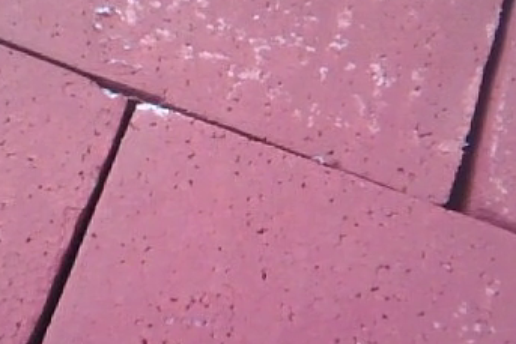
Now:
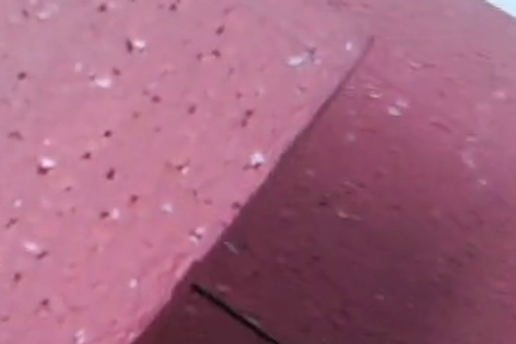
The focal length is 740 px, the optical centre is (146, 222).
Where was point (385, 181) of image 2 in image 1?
out of view
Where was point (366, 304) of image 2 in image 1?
out of view
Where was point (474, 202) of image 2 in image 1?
out of view
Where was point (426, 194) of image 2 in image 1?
out of view
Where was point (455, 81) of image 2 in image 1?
out of view
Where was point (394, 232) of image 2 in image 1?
out of view
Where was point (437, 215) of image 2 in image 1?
out of view
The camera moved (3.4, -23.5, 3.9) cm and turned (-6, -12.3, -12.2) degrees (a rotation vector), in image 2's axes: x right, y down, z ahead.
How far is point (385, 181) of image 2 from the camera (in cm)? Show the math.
In image 1: out of view, so can't triangulate
Depth by eye ≈ 21.5 cm
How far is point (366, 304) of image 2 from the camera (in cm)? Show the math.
In image 1: out of view, so can't triangulate
Depth by eye ≈ 21.0 cm
